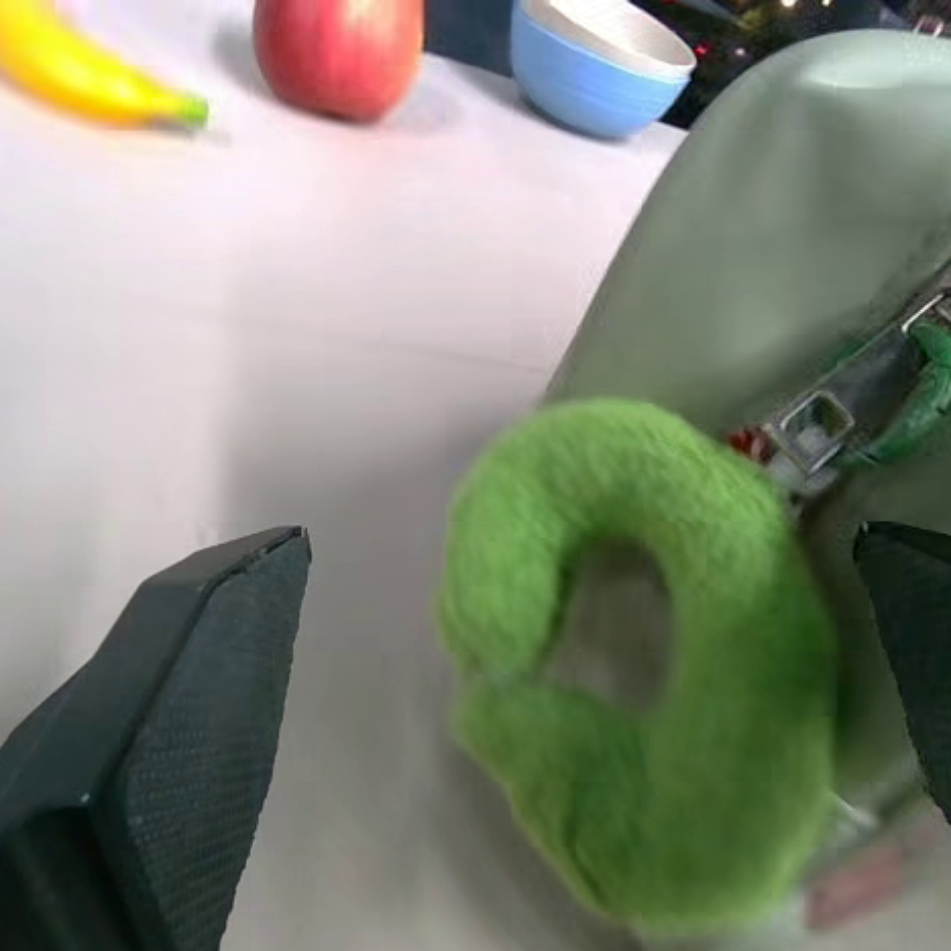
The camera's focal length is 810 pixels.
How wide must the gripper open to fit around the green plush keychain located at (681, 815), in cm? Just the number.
4.9
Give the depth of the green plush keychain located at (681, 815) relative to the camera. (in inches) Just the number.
3.8
